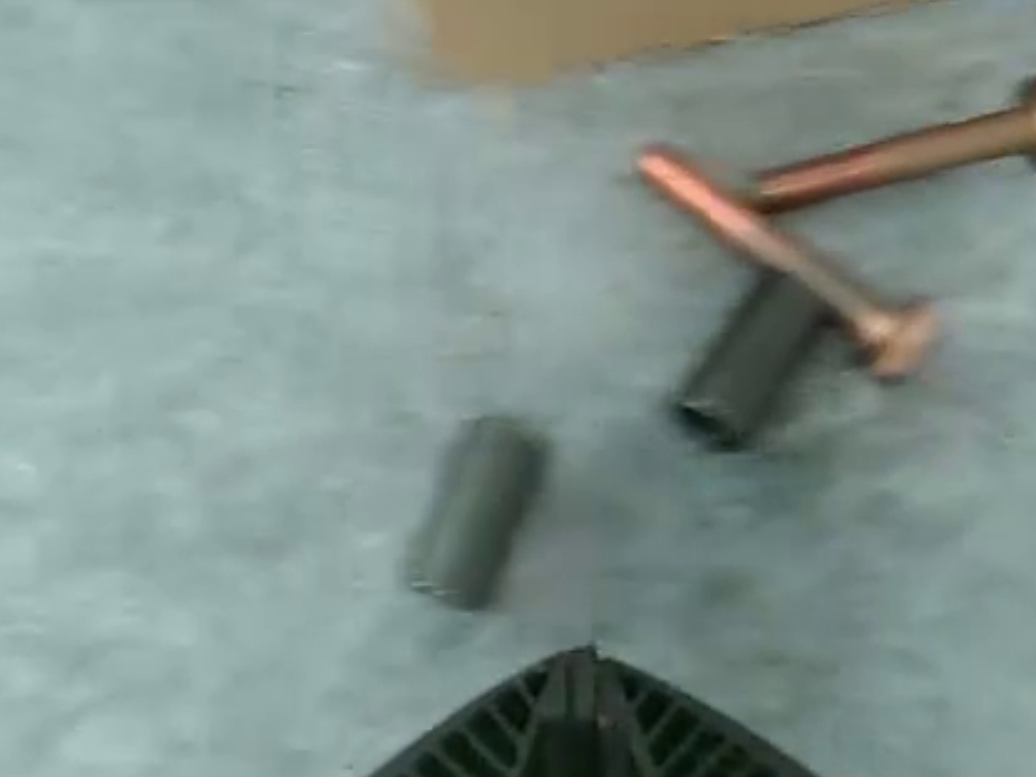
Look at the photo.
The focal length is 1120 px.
Q: Tell me the actual length of the lone sleeve. I need it in cm. Roughly is fine.
A: 4
Q: What would you say the width of the lone sleeve is? I need it in cm. Roughly is fine.
A: 2
